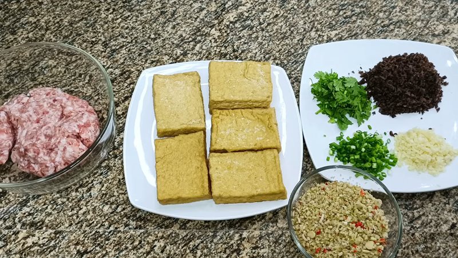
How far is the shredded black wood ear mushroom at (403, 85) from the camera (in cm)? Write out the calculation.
Edges: (358, 82), (448, 83)
Physical size ≈ 13.3 cm
Apparent size = sqrt((448 - 358)^2 + (83 - 82)^2) = 90 px
Focal length ≈ 340 px
Depth = focal length * physical size / apparent size = 340 * 13.3 / 90 = 50.2 cm
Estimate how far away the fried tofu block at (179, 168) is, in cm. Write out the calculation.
Edges: (183, 134), (183, 203)
Physical size ≈ 9.2 cm
Apparent size = 203 - 134 = 69 px
Depth = focal length * physical size / apparent size = 340 * 9.2 / 69 = 45.3 cm
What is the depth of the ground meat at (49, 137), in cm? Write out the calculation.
Edges: (0, 110), (94, 110)
Physical size ≈ 12.9 cm
Apparent size = 94 - 0 = 94 px
Depth = focal length * physical size / apparent size = 340 * 12.9 / 94 = 46.7 cm
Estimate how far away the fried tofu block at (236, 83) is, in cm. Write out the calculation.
Edges: (208, 86), (272, 86)
Physical size ≈ 9.3 cm
Apparent size = 272 - 208 = 64 px
Depth = focal length * physical size / apparent size = 340 * 9.3 / 64 = 49.4 cm
